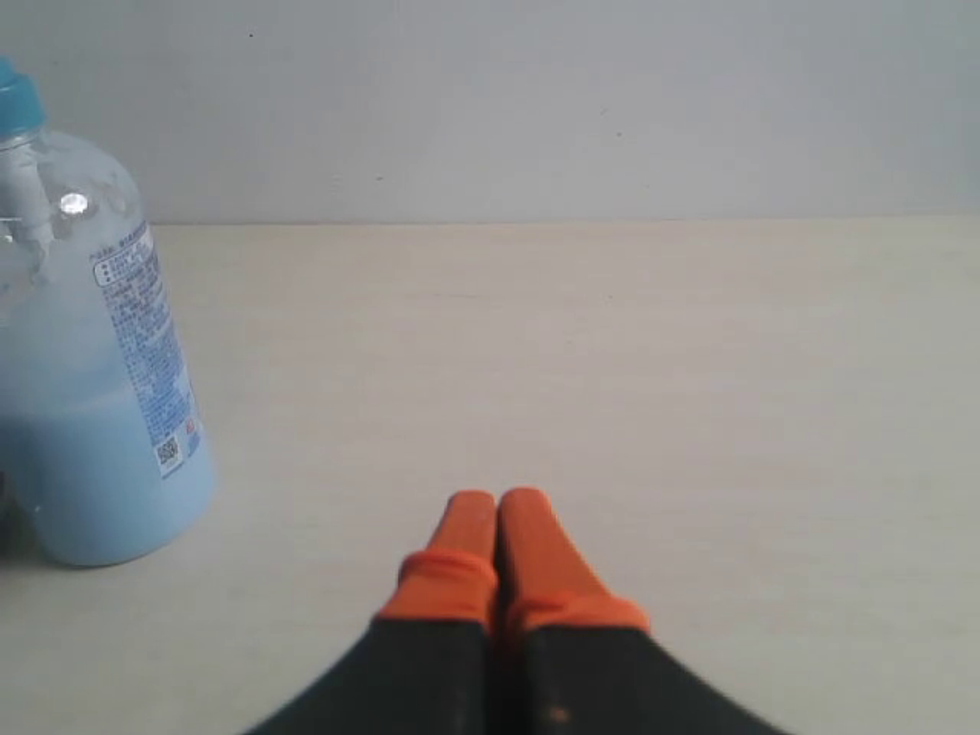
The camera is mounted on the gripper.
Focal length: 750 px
Which way to the bottle @ column 92, row 385 from the tool tip, left or right?
(a) left
(b) right
(a)
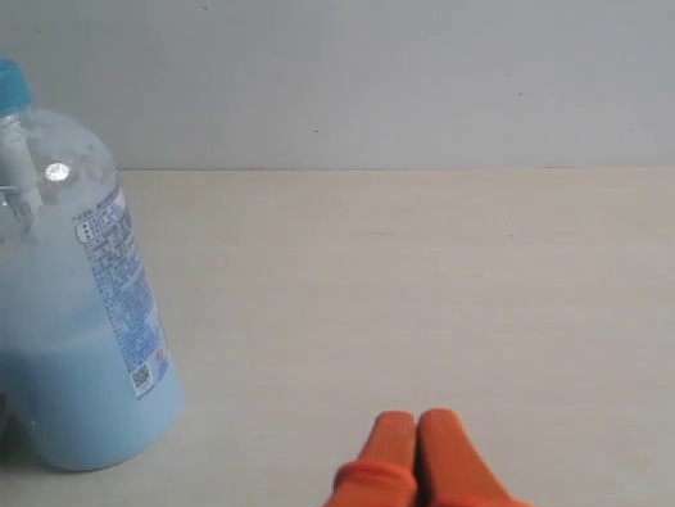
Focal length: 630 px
Which way to the blue bottle @ column 77, row 321 from the tool tip, left or right?
(a) left
(b) right
(a)
